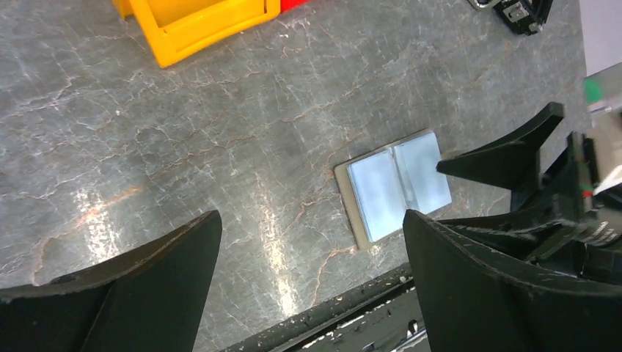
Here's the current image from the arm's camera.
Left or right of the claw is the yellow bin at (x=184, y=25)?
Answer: Left
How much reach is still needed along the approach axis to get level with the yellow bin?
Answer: 6.3 inches
